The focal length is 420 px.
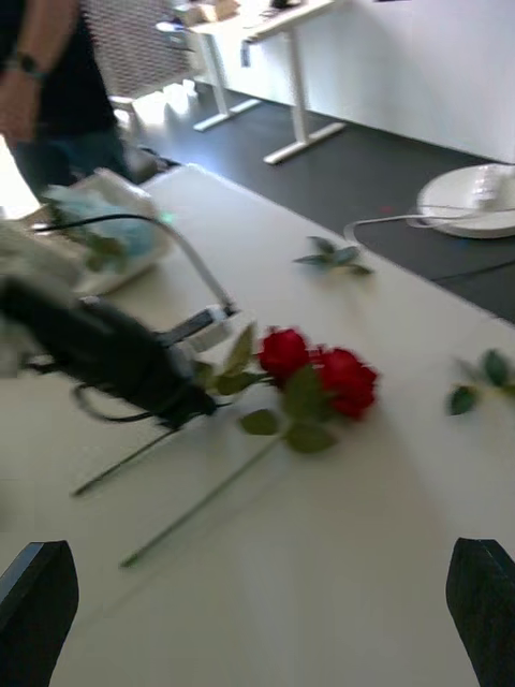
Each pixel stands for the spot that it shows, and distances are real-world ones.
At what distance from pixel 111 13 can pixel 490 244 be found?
366.5 cm

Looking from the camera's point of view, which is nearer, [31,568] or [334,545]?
[31,568]

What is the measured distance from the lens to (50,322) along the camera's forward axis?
1.141 feet

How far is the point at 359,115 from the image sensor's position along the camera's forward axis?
2632mm

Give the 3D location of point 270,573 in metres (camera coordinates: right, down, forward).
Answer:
(0.018, 0.215, 0.395)

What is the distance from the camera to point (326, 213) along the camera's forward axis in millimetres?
2146

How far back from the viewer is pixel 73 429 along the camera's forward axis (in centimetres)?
57.5

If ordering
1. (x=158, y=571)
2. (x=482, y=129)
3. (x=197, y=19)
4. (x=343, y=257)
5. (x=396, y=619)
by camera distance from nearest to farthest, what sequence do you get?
1. (x=396, y=619)
2. (x=158, y=571)
3. (x=343, y=257)
4. (x=482, y=129)
5. (x=197, y=19)

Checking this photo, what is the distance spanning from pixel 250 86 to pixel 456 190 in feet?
7.637

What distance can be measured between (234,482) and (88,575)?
17.7 centimetres

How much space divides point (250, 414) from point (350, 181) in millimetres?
2139

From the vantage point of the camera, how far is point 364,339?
563 millimetres

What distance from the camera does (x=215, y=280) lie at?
2.389 ft

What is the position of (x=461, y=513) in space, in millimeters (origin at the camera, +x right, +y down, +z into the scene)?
(196, 158, 391)

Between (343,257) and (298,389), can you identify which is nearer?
(298,389)

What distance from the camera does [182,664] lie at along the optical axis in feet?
1.187

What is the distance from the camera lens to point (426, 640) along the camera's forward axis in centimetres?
33.4
